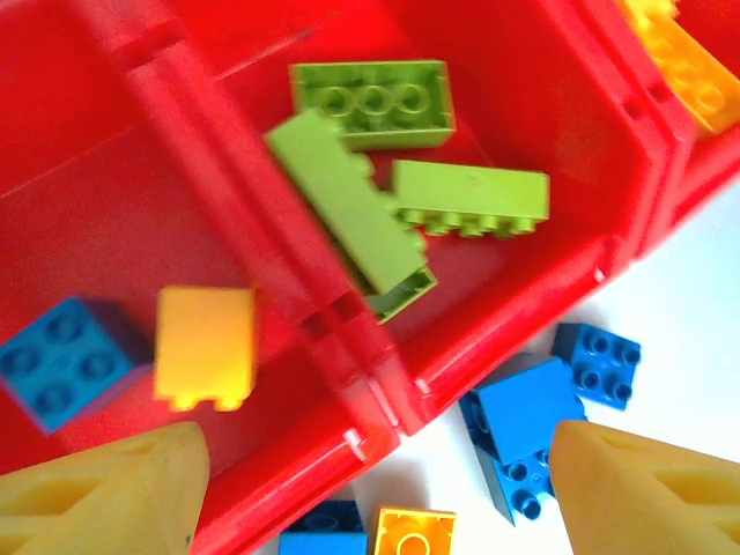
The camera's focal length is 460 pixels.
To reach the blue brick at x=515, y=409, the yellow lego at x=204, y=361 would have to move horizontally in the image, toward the right.
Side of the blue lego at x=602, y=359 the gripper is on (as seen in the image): left
